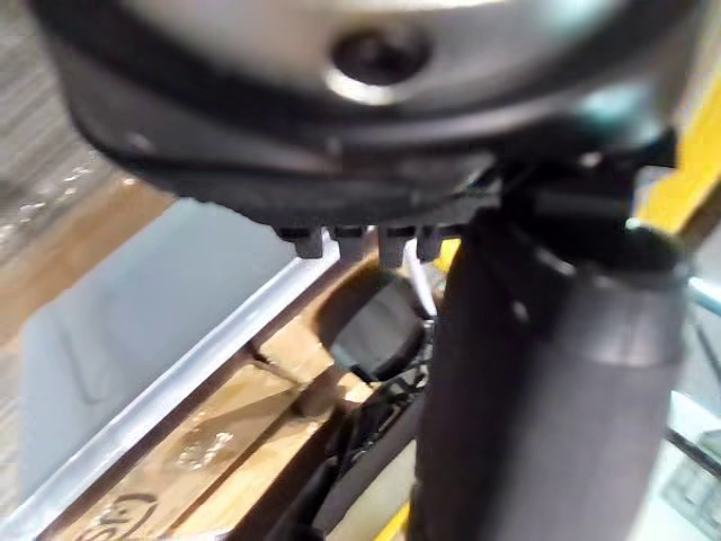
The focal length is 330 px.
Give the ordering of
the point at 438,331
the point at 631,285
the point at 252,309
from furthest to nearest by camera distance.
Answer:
the point at 252,309, the point at 438,331, the point at 631,285

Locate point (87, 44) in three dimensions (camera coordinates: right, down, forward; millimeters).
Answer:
(-35, -30, 40)

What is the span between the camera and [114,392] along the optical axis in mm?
374

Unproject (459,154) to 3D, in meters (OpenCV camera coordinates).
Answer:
(0.012, -0.020, 0.050)

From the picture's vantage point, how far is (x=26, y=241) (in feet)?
2.092

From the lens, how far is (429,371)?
0.222 feet

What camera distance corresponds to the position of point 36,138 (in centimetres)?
55.6

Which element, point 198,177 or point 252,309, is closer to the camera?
point 198,177

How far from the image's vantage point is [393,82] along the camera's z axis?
0.044m

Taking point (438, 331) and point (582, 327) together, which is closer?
point (582, 327)

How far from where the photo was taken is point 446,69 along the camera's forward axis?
0.042 meters

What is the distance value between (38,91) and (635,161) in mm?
806

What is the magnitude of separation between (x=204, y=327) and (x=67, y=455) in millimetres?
196

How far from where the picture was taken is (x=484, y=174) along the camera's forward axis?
0.054 metres

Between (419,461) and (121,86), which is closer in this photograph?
(121,86)

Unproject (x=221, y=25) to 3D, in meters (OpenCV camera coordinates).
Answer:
(-0.018, -0.031, 0.039)

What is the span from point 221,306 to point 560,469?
38.0 centimetres

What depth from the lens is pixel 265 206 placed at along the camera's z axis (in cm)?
6.6

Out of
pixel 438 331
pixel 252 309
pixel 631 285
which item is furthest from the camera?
pixel 252 309

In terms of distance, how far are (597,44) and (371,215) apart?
4.3 cm

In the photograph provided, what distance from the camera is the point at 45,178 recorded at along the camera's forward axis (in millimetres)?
599

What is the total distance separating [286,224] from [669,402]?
76 millimetres
